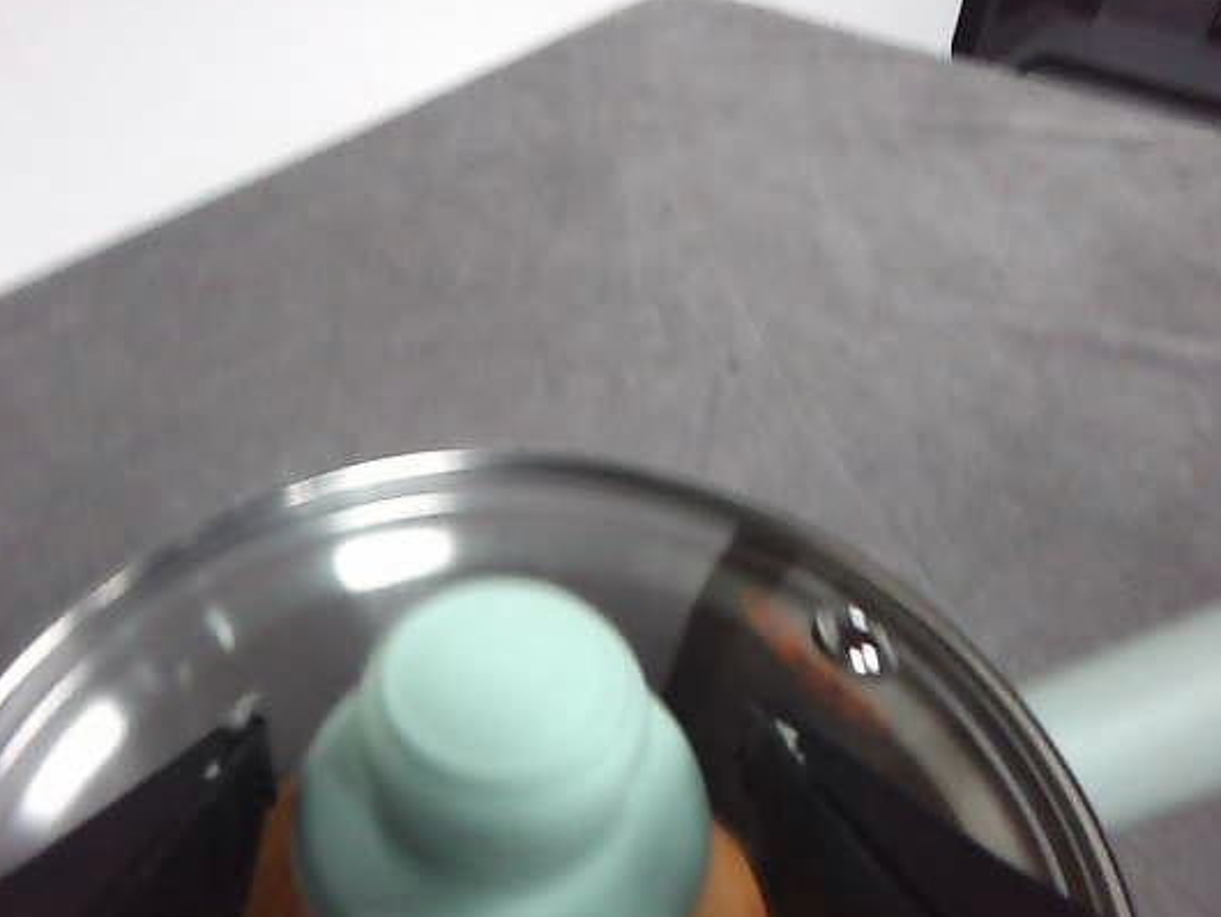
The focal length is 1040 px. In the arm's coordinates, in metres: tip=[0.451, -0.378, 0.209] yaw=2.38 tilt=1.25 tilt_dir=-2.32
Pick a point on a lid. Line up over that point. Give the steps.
Lid: at (740, 609)
Spot straight below the gripper: (518, 741)
Offset right in the picture ≈ 0.039 m
Offset up in the picture ≈ 0.056 m
Picture right, in the arm's axes = (cos(yaw), sin(yaw)) = (cos(2.38), sin(2.38)) = (-0.724, 0.690)
Picture up, in the arm's axes = (-sin(yaw), cos(yaw)) = (-0.690, -0.724)
Move = offset right × picture right + offset up × picture up = 0.039 × (-0.724, 0.690) + 0.056 × (-0.690, -0.724) = (-0.067, -0.014) m
Goal = tip + move = (0.451, -0.378) + (-0.067, -0.014) = (0.384, -0.392) m
Length of the move = √((-0.067)² + (-0.014)²) = 0.068 m
Lined up before the move (within 0.02 m)? 0.068 ≥ 0.02, so no
